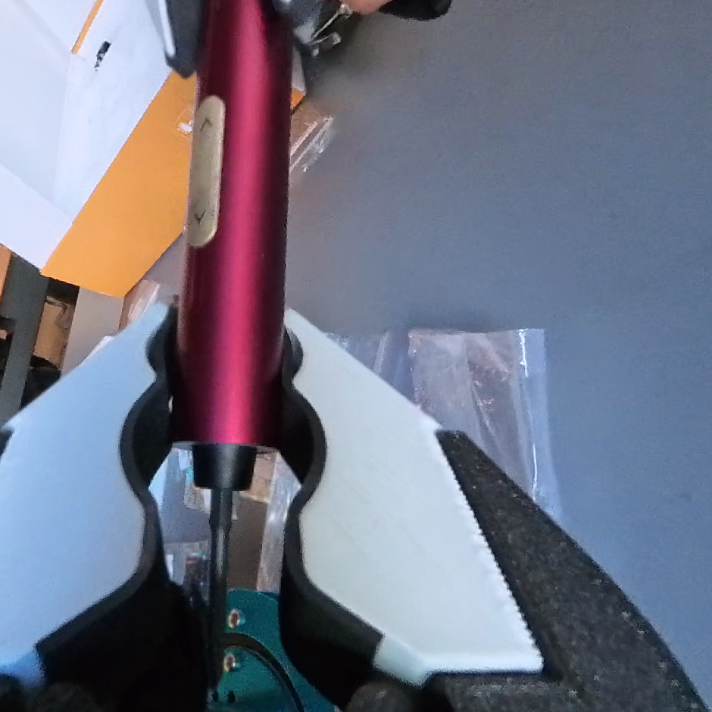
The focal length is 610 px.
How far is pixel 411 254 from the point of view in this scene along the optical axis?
0.32 meters

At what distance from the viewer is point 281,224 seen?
0.12m

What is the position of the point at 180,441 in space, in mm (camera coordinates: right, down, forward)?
(-33, 15, 106)

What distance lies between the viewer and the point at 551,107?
281 mm

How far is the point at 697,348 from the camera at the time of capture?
0.22 meters

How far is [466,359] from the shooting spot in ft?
0.88

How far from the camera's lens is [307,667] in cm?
7.7

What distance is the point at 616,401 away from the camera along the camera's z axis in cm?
22.9

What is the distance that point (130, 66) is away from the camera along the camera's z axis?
1.783ft

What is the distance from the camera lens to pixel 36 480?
7.6cm

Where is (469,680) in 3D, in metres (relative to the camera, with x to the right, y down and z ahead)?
(0.010, 0.033, 0.065)
